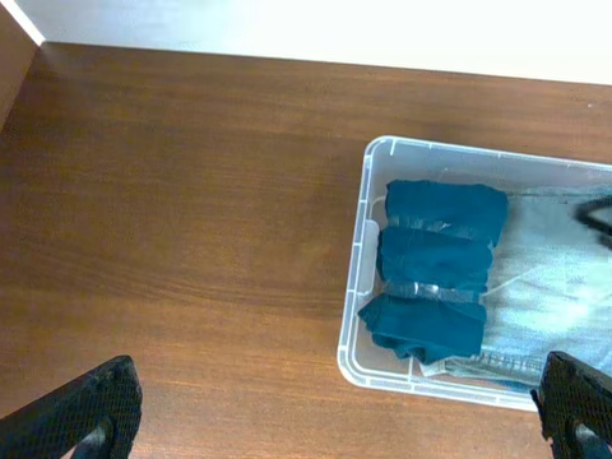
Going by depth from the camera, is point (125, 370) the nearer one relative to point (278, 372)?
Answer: yes
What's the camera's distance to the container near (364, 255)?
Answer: about 475 mm
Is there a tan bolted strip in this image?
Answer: no
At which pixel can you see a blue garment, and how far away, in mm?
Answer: (436, 276), 426 mm
